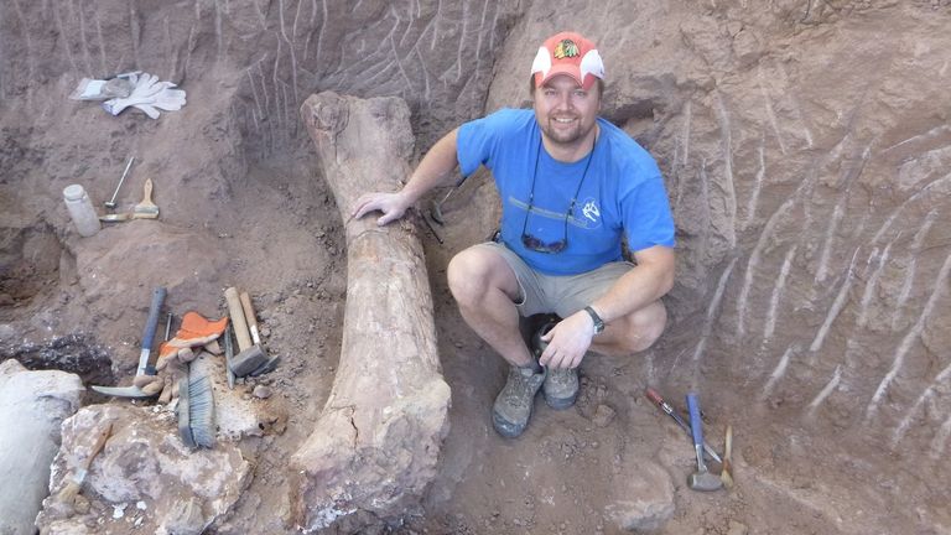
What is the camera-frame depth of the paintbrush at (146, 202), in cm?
323.4
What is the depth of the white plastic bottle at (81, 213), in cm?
302.9
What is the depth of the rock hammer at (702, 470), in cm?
272.9
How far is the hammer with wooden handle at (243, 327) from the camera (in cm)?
275.8
